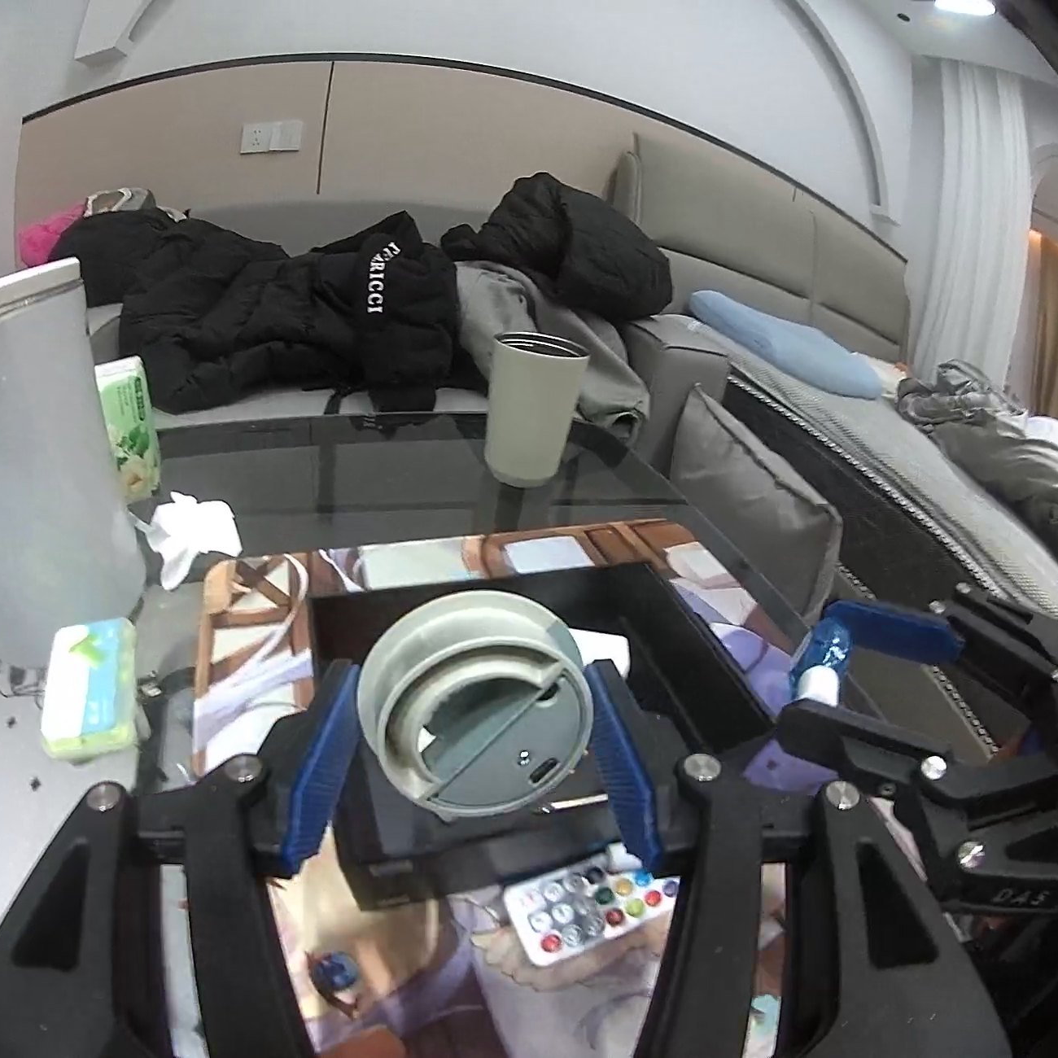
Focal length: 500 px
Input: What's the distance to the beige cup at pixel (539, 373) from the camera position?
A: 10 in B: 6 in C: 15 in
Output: C
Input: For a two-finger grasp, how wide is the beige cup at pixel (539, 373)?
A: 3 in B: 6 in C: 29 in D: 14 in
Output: A
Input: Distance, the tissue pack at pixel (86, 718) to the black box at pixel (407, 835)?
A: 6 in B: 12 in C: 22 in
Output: A
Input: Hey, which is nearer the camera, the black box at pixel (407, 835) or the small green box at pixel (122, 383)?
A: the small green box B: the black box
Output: B
